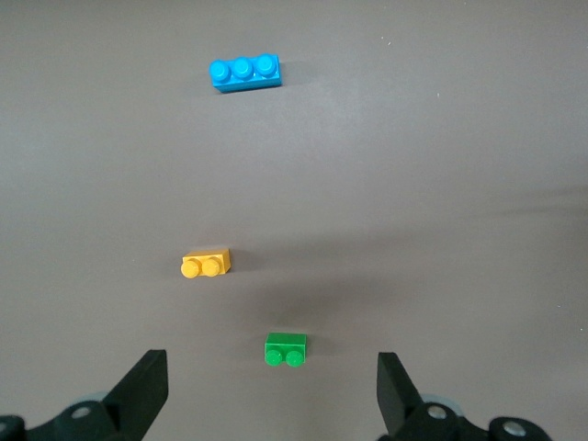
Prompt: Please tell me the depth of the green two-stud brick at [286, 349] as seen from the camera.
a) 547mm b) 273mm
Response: a

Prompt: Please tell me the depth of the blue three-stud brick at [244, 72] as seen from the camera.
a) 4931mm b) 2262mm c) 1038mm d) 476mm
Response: d

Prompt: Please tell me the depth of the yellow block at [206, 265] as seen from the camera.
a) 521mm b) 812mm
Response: a

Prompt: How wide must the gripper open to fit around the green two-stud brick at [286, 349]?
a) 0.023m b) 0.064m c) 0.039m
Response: b

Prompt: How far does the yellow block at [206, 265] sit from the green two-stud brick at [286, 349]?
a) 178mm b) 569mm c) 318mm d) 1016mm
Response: a

